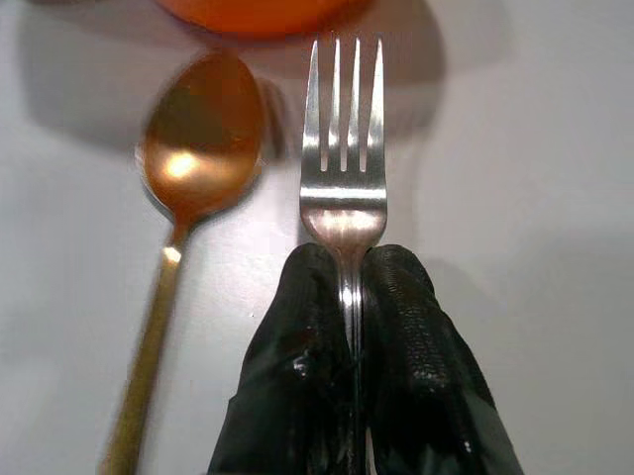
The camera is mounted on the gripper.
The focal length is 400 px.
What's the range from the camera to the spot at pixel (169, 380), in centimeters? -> Maybe 10.0 cm.
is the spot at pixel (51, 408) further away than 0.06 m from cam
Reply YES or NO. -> YES
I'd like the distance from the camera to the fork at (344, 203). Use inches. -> Approximately 4.2 in.
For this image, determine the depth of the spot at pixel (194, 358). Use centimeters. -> Estimated at 10.2 cm.
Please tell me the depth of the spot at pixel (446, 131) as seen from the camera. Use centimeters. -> Looks like 13.4 cm.
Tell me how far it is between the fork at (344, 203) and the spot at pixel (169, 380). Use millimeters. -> roughly 63 mm
